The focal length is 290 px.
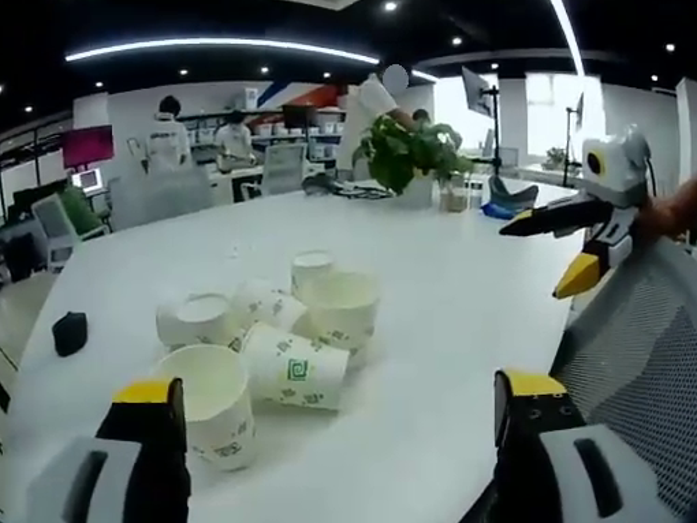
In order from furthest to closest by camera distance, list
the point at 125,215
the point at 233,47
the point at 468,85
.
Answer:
the point at 233,47 → the point at 468,85 → the point at 125,215

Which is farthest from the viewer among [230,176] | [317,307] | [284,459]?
[230,176]

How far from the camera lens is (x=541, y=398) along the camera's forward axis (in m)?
0.070

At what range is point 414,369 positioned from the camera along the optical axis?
0.276 metres

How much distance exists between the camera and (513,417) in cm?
6.6

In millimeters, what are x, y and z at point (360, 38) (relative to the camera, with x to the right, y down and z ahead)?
(233, -3667, 3749)

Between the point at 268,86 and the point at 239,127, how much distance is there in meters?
2.221

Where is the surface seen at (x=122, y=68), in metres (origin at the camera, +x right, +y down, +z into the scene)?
(-3.628, -3.039, 2.756)

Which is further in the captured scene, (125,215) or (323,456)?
(125,215)

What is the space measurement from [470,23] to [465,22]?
100mm

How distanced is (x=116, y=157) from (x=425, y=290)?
5.258 meters

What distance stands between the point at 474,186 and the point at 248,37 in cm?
397.0

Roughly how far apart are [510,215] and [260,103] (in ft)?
19.271

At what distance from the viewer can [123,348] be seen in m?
0.283

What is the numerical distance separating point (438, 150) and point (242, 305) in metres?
0.763

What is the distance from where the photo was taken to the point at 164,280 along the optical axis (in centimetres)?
47.1

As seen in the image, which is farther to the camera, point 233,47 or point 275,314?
point 233,47

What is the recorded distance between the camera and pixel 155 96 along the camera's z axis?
3683 mm

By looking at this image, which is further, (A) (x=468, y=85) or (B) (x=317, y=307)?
(A) (x=468, y=85)

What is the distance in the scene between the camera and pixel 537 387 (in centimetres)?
7.7

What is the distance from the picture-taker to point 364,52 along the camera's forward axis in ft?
14.122

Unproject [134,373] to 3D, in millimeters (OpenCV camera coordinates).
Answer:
(-243, 134, 248)

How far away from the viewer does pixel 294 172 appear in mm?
2592
